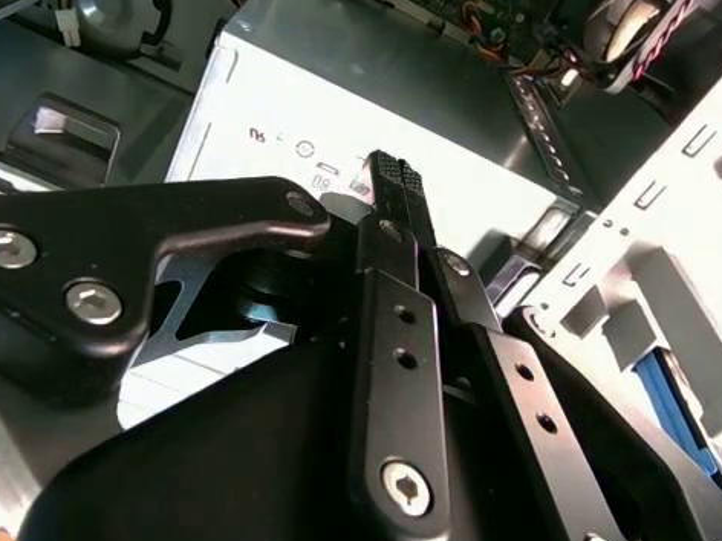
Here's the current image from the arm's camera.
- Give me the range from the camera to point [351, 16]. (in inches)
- 10.4 inches
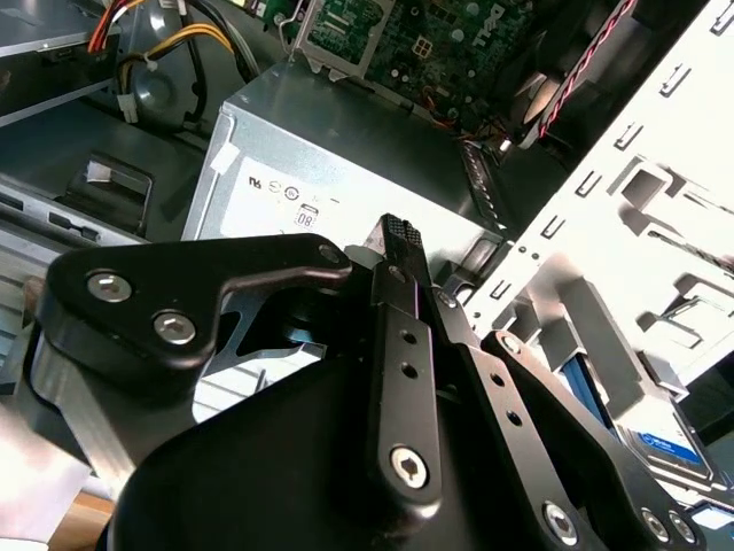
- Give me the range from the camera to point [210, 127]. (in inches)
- 13.5 inches
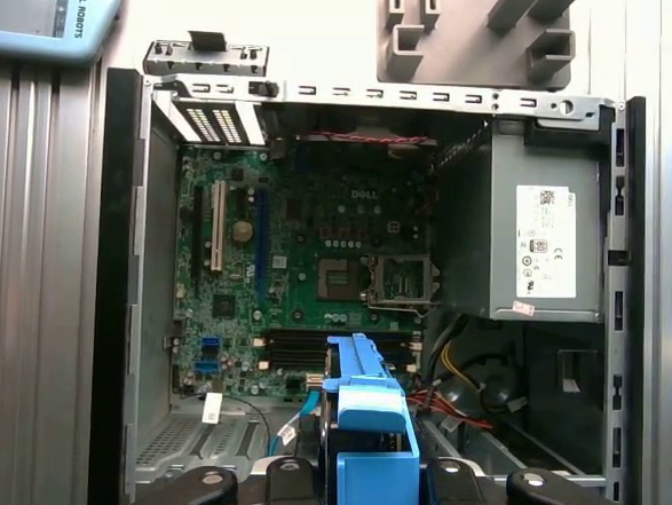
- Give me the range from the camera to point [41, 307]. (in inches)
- 17.4 inches
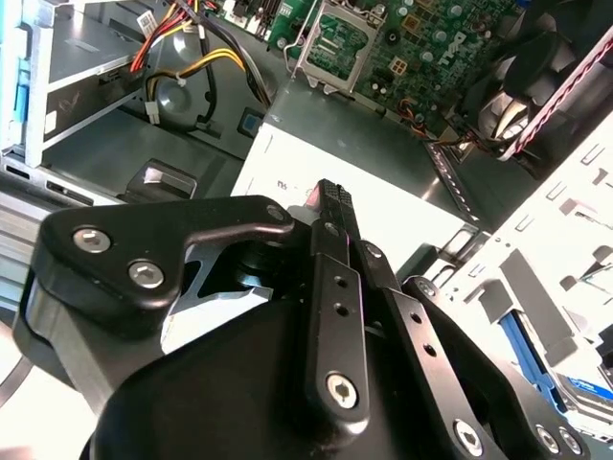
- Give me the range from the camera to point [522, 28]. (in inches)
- 9.2 inches
